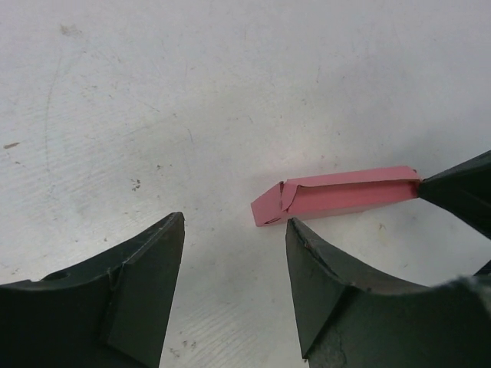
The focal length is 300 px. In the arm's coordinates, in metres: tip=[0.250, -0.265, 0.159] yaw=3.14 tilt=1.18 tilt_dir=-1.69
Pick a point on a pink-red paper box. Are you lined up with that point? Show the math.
Pink-red paper box: pixel (333, 195)
Spot straight below the gripper: (198, 245)
Offset right in the image ≈ 0.092 m
Offset up in the image ≈ 0.035 m
Image right, in the arm's axes = (cos(yaw), sin(yaw)) = (cos(3.14), sin(3.14)) = (-1.000, 0.002)
Image up, in the arm's axes = (-sin(yaw), cos(yaw)) = (-0.002, -1.000)
Move = offset right * image right + offset up * image up = 0.092 * (-1.000, 0.002) + 0.035 * (-0.002, -1.000) = (-0.092, -0.035) m
Goal = tip + move = (0.250, -0.265) + (-0.092, -0.035) = (0.158, -0.300) m
Length of the move = sqrt((-0.092)^2 + (-0.035)^2) = 0.098 m
Lined up (within 0.02 m)? 0.098 >= 0.02, so no
